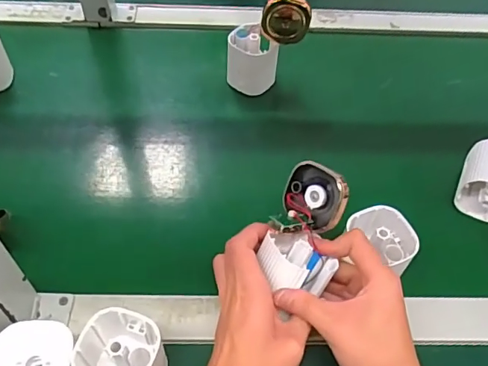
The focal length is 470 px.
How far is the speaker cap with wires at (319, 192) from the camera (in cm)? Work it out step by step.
Edges: (287, 181), (343, 213)
Real size: about 5.4 cm
Size in the image = sqrt((343 - 287)^2 + (213 - 181)^2) = 64 px
Depth = focal length * real size / size in the image = 470 * 5.4 / 64 = 39.7 cm
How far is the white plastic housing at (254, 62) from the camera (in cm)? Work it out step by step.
Edges: (253, 23), (253, 96)
Real size: about 8.9 cm
Size in the image = 96 - 23 = 73 px
Depth = focal length * real size / size in the image = 470 * 8.9 / 73 = 57.3 cm
